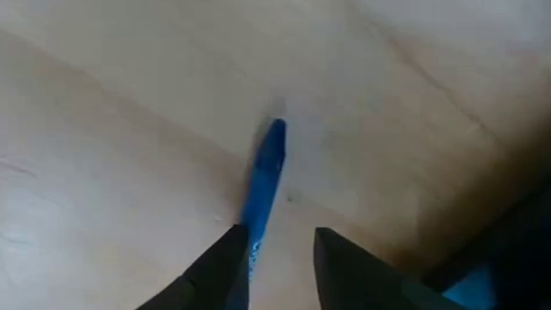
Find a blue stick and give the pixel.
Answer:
(254, 240)

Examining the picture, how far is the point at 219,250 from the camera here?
0.272 feet

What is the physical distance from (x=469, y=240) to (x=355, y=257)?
0.264 feet

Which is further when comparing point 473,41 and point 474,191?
point 474,191

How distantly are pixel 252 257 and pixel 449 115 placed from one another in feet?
0.246

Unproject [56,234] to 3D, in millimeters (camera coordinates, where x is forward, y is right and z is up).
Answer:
(110, -66, -24)

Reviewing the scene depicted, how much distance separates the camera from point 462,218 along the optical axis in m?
0.135

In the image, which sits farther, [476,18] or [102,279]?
[102,279]

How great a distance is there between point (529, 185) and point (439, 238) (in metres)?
0.033

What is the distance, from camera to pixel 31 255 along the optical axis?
0.112 m

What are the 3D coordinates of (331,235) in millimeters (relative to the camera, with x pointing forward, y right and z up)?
(96, 14, -20)

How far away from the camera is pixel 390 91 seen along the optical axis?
0.105m

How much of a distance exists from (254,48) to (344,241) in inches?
1.99

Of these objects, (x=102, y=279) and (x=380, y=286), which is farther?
(x=102, y=279)

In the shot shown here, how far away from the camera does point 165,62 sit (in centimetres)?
8.9

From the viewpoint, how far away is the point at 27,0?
0.253ft

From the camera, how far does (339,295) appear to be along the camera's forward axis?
86 mm

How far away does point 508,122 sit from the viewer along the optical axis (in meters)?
0.117
